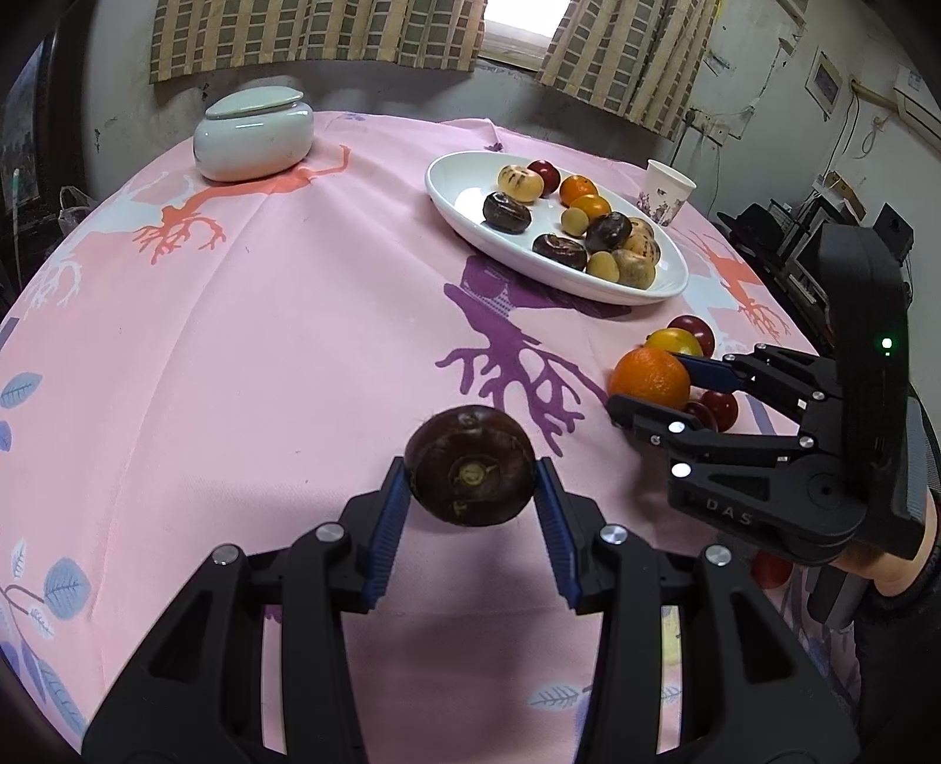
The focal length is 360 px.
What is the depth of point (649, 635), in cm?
4.5
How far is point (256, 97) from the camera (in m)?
0.233
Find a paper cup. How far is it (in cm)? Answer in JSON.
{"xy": [668, 189], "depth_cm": 36.2}
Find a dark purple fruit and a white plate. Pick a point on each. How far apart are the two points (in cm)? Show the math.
Dark purple fruit: pixel (469, 460), depth ≈ 10.3 cm
White plate: pixel (459, 181), depth ≈ 31.2 cm
Gap in the image plane ≈ 20.9 cm
Depth gap = 31.2 - 10.3 = 20.9 cm
Distance = √(gap in the image plane² + depth gap²) = √(20.9² + 20.9²) = 29.6 cm
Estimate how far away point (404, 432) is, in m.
0.157
